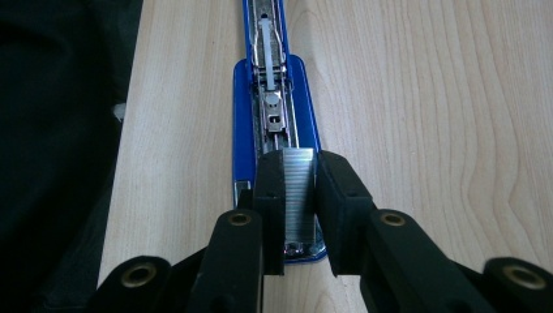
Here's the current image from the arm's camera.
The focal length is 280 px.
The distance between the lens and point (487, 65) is 199 mm.
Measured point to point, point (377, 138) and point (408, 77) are 52 mm apart.
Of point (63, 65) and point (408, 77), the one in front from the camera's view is point (408, 77).
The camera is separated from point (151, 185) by 181 mm.
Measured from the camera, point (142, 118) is 193 mm away.
